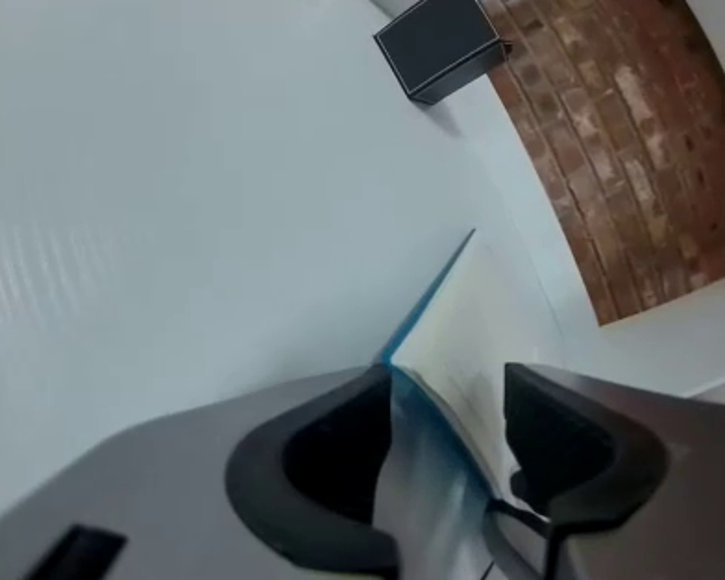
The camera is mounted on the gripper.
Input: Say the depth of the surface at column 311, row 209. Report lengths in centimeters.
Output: 12.8
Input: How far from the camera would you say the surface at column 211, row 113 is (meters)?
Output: 0.100
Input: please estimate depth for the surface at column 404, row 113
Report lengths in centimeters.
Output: 23.5
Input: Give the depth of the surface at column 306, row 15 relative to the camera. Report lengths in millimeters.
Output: 158
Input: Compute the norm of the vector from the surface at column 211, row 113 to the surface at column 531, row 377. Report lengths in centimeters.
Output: 15.3
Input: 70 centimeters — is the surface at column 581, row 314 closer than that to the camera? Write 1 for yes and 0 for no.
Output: 1
